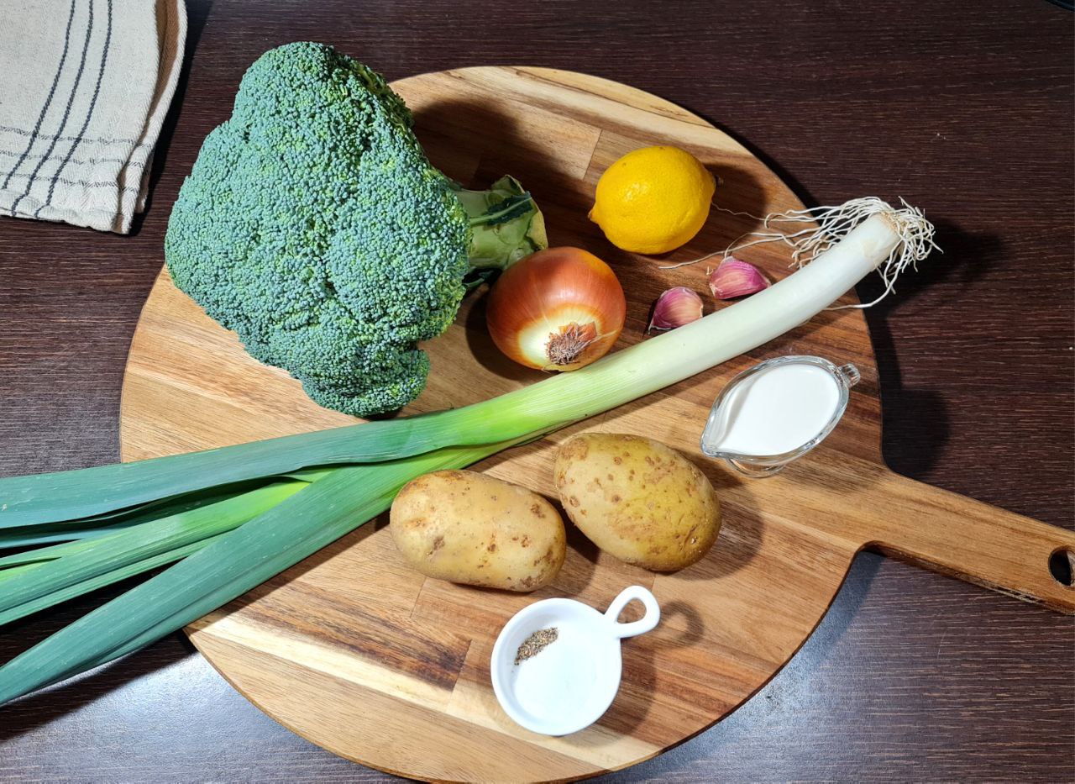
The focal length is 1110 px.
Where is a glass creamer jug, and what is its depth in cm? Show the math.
Pixel: (778, 412)
Endpoints: (705, 453), (857, 368)
Apparent size = √((857 - 705)² + (453 - 368)²) = 174 px
True size ≈ 9.9 cm
Depth = focal length · true size / apparent size = 1110 · 9.9 / 174 = 63.2 cm
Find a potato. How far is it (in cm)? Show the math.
Pixel: (479, 531)
Endpoints: (392, 510), (564, 553)
Apparent size = √((564 - 392)² + (553 - 510)²) = 177 px
True size ≈ 9.4 cm
Depth = focal length · true size / apparent size = 1110 · 9.4 / 177 = 58.9 cm
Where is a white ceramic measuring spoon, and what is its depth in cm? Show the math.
Pixel: (565, 660)
Endpoints: (506, 712), (652, 594)
Apparent size = √((652 - 506)² + (712 - 594)²) = 188 px
True size ≈ 10.1 cm
Depth = focal length · true size / apparent size = 1110 · 10.1 / 188 = 59.6 cm
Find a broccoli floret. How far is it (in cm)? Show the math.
Pixel: (336, 230)
Endpoints: (235, 98), (426, 376)
Apparent size = √((426 - 235)² + (376 - 98)²) = 337 px
True size ≈ 17.1 cm
Depth = focal length · true size / apparent size = 1110 · 17.1 / 337 = 56.3 cm
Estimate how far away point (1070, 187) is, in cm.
75.0
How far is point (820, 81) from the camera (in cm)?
76.0
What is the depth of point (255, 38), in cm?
75.7
